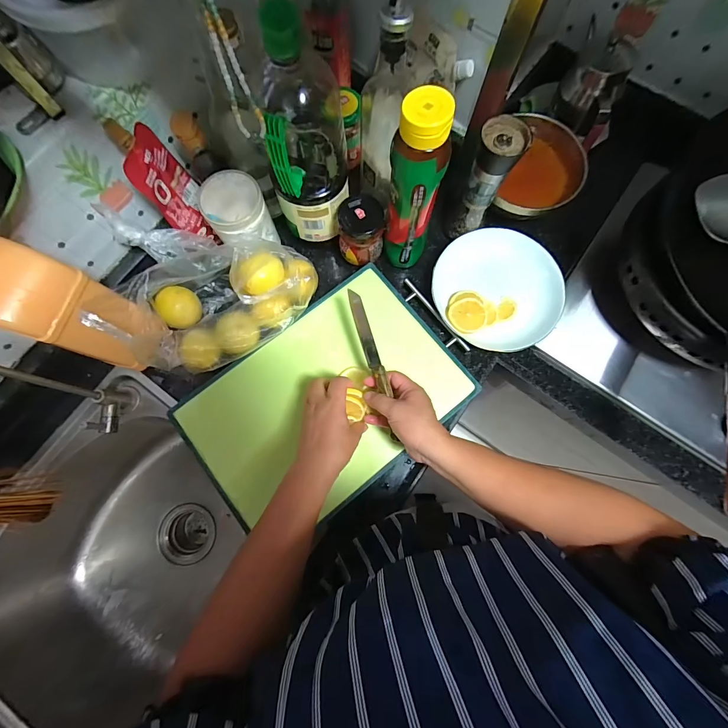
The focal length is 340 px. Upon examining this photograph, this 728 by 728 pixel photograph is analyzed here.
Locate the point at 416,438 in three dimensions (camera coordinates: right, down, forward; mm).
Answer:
(59, 83, 374)

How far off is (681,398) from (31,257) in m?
0.845

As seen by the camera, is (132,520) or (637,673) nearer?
(637,673)

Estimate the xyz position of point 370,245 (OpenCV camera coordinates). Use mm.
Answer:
(10, -178, 505)

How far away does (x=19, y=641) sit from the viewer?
0.504m

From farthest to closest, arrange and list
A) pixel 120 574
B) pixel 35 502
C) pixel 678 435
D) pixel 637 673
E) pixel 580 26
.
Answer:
pixel 120 574, pixel 580 26, pixel 678 435, pixel 35 502, pixel 637 673

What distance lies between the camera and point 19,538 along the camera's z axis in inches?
20.25

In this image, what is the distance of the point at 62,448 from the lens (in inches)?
19.91

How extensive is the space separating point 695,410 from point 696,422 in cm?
1.7

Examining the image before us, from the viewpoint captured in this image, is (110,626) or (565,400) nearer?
(565,400)

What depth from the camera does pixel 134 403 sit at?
1.707ft

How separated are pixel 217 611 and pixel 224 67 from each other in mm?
412

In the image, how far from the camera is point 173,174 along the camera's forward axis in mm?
452

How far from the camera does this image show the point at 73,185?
398mm

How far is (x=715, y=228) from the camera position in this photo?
0.475 m

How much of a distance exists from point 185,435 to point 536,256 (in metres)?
0.585

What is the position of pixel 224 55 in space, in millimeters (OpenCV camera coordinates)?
(-83, -185, 202)

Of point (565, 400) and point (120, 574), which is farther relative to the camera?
point (120, 574)

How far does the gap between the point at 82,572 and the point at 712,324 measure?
1039 millimetres

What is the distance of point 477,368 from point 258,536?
374 millimetres

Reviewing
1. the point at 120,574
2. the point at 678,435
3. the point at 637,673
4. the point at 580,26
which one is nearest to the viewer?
the point at 637,673

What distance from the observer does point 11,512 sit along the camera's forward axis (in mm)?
337

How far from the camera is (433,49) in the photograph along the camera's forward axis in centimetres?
47.4
